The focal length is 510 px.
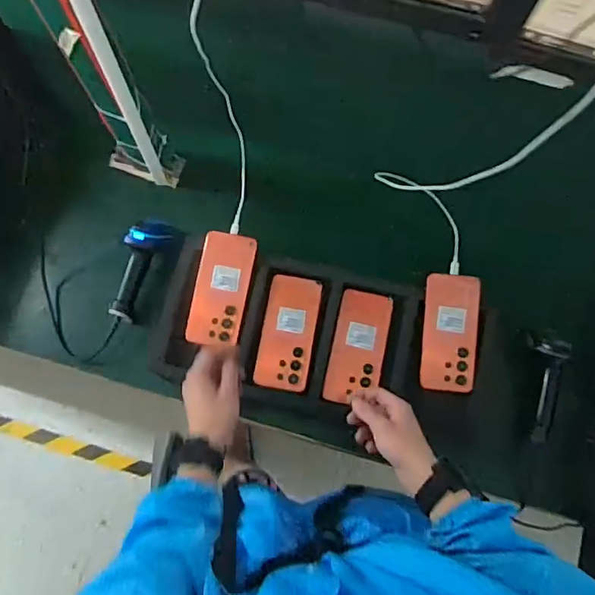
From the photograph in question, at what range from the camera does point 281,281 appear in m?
0.772

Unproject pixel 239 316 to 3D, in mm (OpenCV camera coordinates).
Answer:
(-86, 29, 757)

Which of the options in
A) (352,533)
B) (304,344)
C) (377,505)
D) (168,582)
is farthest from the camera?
(304,344)

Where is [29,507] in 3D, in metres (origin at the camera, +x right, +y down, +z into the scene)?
(-0.720, 0.565, 1.372)

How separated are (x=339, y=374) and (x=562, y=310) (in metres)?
0.328

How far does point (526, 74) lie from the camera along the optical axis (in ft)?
1.461

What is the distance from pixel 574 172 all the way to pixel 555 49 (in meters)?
0.342

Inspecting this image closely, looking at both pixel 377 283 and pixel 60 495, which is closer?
pixel 377 283

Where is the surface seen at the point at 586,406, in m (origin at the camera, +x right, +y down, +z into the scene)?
(0.391, 0.148, 0.691)

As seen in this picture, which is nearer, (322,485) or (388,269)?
(388,269)

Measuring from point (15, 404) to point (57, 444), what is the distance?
196 millimetres

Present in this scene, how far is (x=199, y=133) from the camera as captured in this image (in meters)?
0.857

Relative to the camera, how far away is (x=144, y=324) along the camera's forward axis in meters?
0.776

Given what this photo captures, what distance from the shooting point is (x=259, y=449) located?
1368 mm

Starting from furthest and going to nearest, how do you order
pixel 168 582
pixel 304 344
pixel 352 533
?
pixel 304 344
pixel 352 533
pixel 168 582

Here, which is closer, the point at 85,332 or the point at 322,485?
the point at 85,332

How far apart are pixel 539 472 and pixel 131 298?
2.121 feet

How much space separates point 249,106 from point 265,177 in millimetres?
101

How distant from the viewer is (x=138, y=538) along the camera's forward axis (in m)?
0.483

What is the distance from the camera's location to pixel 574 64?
1.372 ft

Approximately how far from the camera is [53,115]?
847mm

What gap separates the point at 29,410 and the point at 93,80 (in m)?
1.175

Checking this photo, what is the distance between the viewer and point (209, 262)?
0.767m
